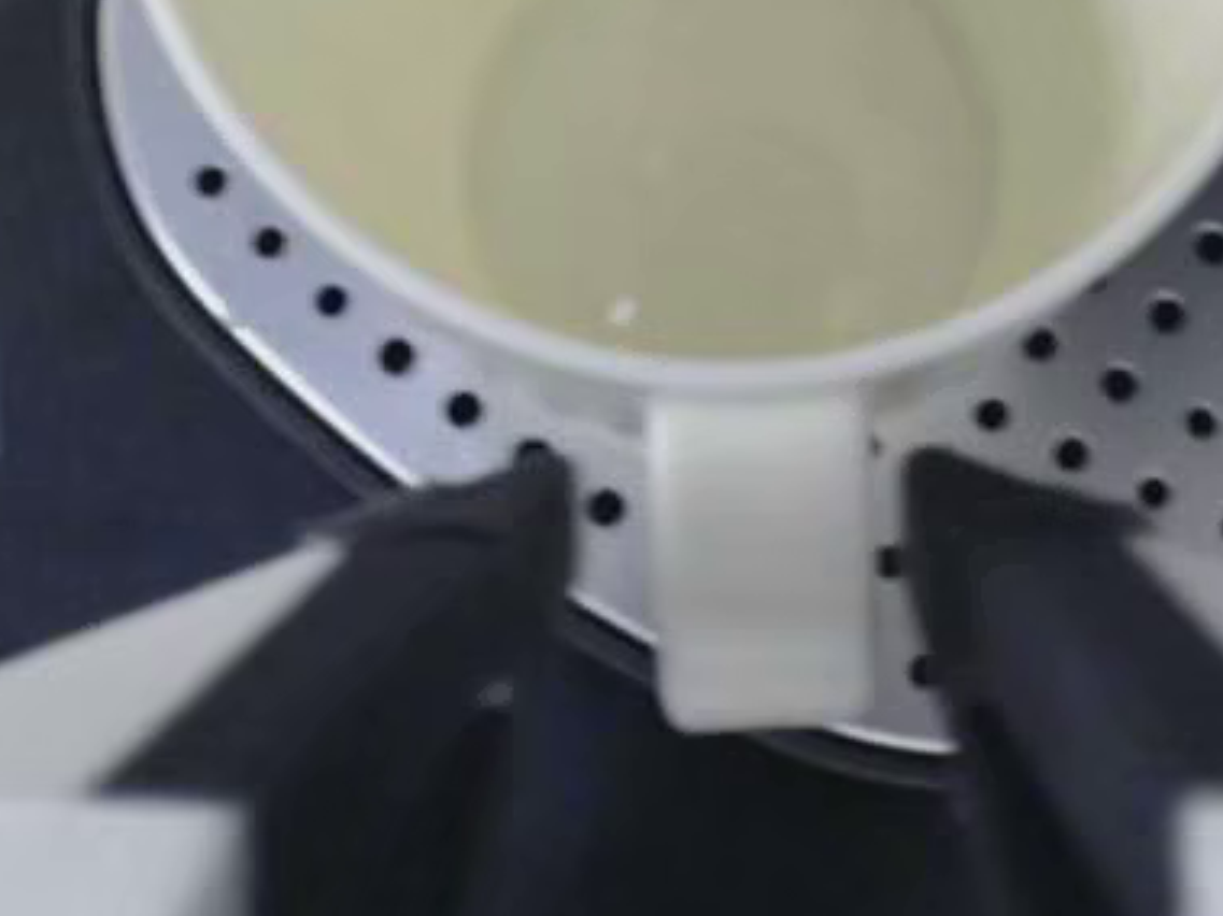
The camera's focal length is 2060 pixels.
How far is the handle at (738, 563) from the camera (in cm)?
13.5
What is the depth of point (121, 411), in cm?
24.7
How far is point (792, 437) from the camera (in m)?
0.133
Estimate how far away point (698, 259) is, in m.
0.201
